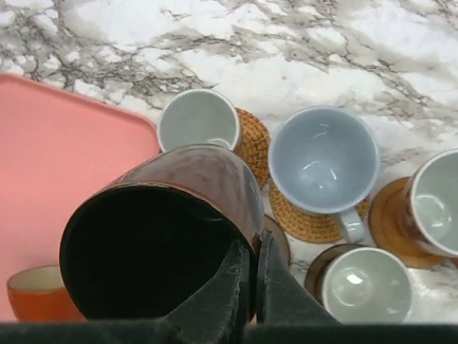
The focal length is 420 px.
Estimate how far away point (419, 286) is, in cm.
39.9
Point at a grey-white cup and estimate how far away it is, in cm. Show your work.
Position in the image: (199, 116)
Edge pixels: (160, 120), (238, 119)
Apparent size = sqrt((238 - 160)**2 + (120 - 119)**2) = 78 px
True size ~ 6.5 cm
Distance from the camera = focal length * true size / apparent size = 420 * 6.5 / 78 = 35.0 cm
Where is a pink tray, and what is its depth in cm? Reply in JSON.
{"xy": [32, 147], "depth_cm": 43.7}
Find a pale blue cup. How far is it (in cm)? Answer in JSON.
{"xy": [323, 154], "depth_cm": 37.9}
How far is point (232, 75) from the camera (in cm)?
44.7
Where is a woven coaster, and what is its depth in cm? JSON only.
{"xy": [309, 228], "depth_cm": 40.7}
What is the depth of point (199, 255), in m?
0.19
